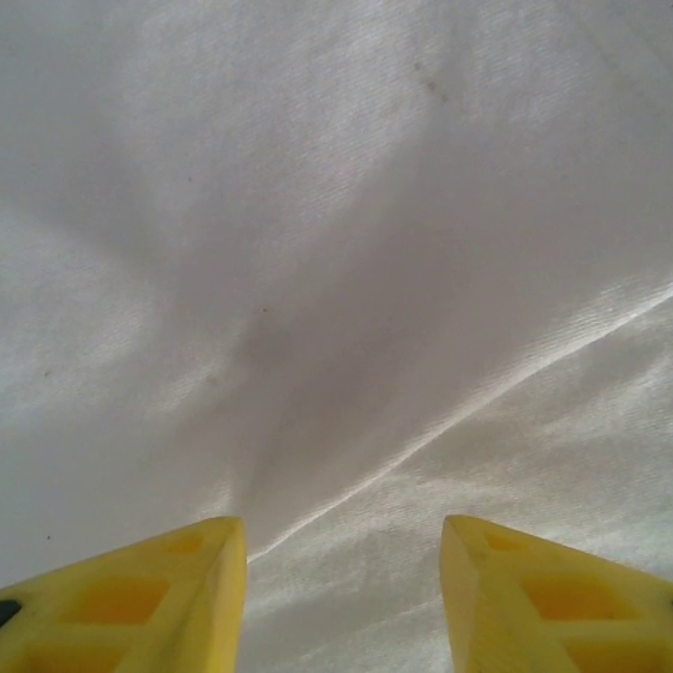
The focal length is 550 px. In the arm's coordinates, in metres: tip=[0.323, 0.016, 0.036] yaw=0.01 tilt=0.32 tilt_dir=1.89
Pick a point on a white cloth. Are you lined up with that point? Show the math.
White cloth: at (258, 261)
Where the gripper would land: (354, 488)
Error right in the picture ≈ -0.019 m
Error up in the picture ≈ 0.047 m
Picture right, in the arm's axes = (cos(yaw), sin(yaw)) = (cos(0.01), sin(0.01)) = (1.000, 0.010)
Picture up, in the arm's axes = (-sin(yaw), cos(yaw)) = (-0.010, 1.000)
Move = error right · picture right + error up · picture up = -0.019 · (1.000, 0.010) + 0.047 · (-0.010, 1.000) = (-0.019, 0.047) m
New position = tip + move = (0.323, 0.016) + (-0.019, 0.047) = (0.304, 0.063) m
Length of the move = √((-0.019)² + 0.047²) = 0.051 m
Lined up (within 0.02 m)? 0.051 ≥ 0.02, so no
